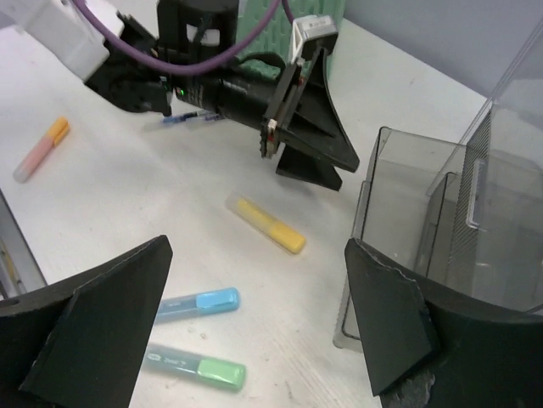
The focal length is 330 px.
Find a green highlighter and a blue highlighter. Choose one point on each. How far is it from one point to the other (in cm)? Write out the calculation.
Green highlighter: pixel (214, 371), depth ≈ 33.0 cm
Blue highlighter: pixel (221, 301), depth ≈ 35.6 cm
Offset across the image ≈ 6.4 cm
Depth offset = 35.6 - 33.0 = 2.6 cm
Straight-line distance = sqrt(offset across the image^2 + depth offset^2) = sqrt(6.4^2 + 2.6^2) = 6.9 cm
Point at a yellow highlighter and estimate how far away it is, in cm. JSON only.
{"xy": [243, 207], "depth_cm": 42.8}
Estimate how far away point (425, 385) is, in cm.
7.5
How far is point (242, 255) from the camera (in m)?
0.40
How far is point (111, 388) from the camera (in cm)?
9.7
